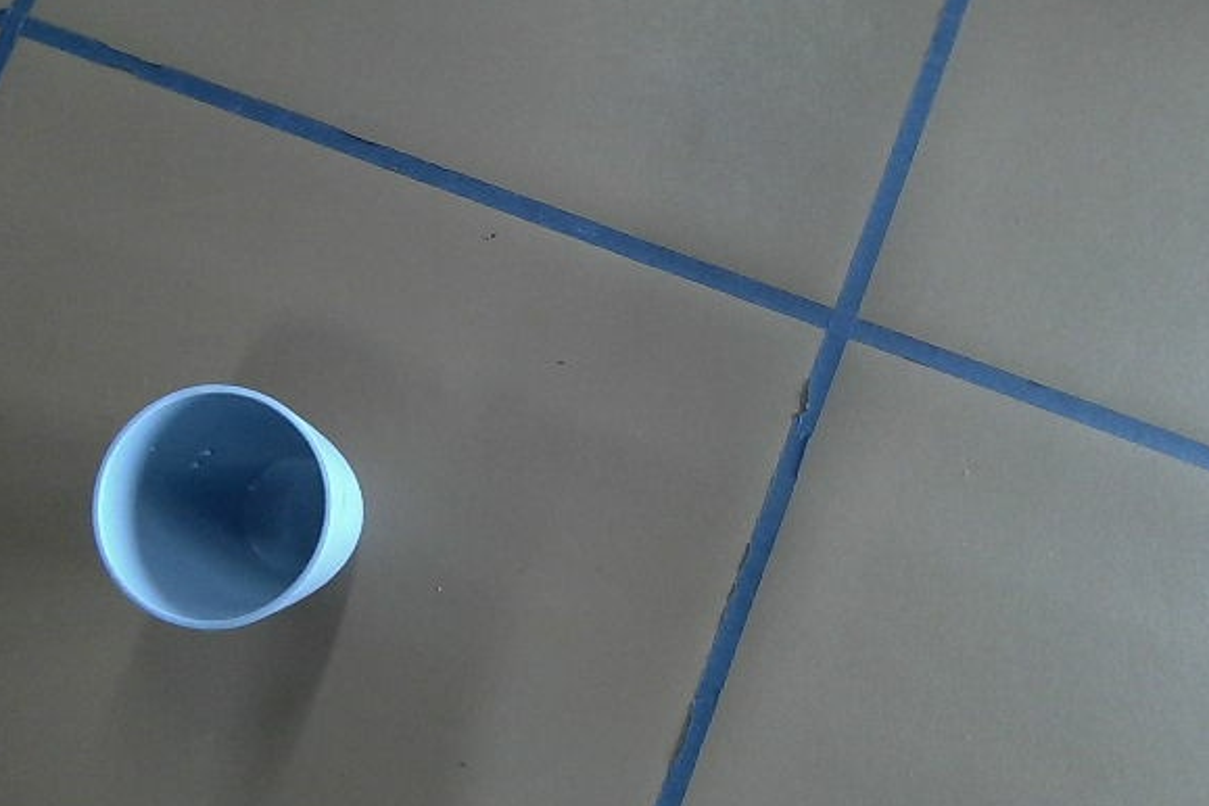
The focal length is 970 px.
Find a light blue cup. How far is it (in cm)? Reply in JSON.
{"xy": [224, 504], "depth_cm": 40.7}
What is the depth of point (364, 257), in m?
0.428
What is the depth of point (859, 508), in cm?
41.7
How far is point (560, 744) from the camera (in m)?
0.407
